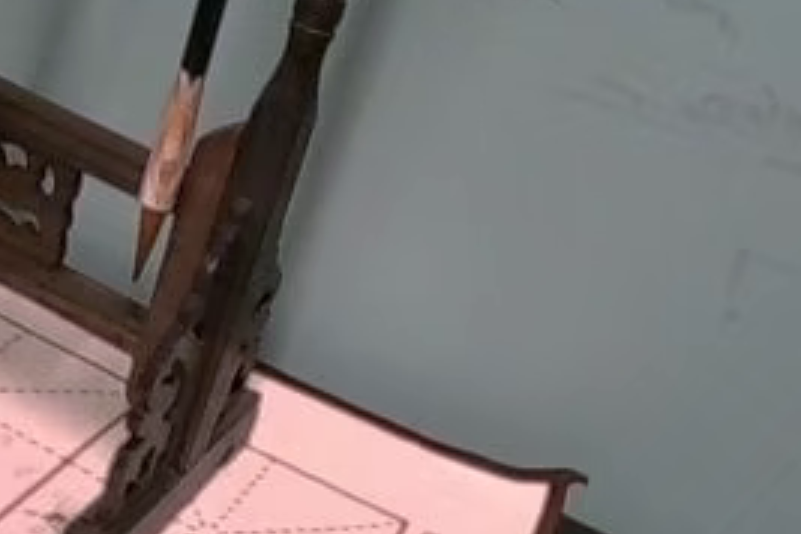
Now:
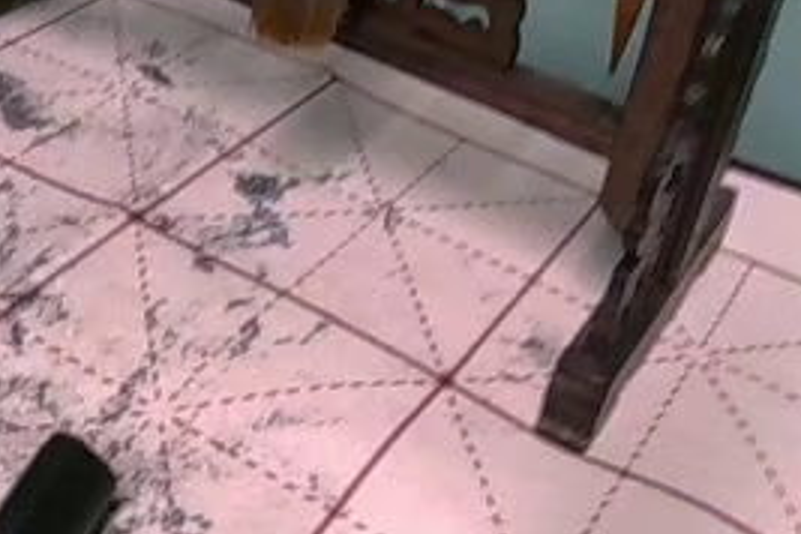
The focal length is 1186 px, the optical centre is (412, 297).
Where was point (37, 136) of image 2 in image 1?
out of view
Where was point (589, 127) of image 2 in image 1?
[119, 325]
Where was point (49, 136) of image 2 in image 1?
out of view
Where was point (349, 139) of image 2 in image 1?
out of view
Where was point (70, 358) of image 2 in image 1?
out of view
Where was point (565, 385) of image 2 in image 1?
out of view
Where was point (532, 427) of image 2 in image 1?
out of view
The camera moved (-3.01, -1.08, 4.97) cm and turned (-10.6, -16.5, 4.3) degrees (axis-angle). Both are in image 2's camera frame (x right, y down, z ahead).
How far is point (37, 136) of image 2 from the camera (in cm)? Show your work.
Match in image 1: out of view, so can't triangulate
Depth by eye ~ 35.8 cm
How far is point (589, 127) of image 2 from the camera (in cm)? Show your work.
Match in image 1: (119, 325)
Lens distortion: small
Without the rotation = (119, 325) rotated by (10.6, 16.5, -4.3) degrees = (460, 114)
Parallax in x = 460 - 589 = -129 px
Pixels from centre = 460 - 412 = 48 px
Depth = (focal length * move right - pixels from centre * move ahead) / parallax = (1186 * (-3.01) - 48 * 4.97) / (-129) = (-3569.86 - 238.56) / (-129) = -3808.42 / (-129) = 29.5 cm
